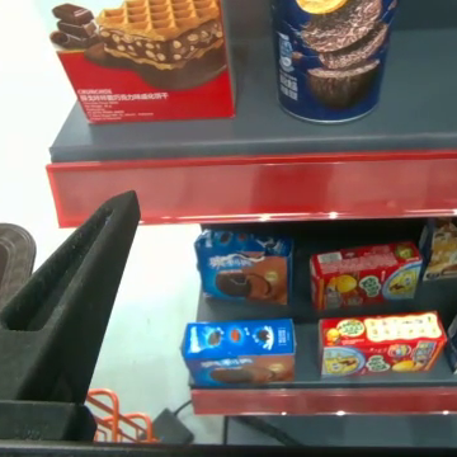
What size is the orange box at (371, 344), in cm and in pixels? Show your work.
Actual size ≈ 14.2 cm
Endpoints: (319, 348), (446, 339)
Apparent size = √((446 - 319)² + (348 - 339)²) = 127 px
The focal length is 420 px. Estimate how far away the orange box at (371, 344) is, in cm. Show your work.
Distance from the camera = focal length · actual size / apparent size = 420 · 14.2 / 127 = 47.0 cm
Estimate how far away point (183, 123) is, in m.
0.24
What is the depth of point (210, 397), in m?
0.50
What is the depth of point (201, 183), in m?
0.23
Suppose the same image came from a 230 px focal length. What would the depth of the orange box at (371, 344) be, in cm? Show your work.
Distance from the camera = focal length · actual size / apparent size = 230 · 14.2 / 127 = 25.7 cm
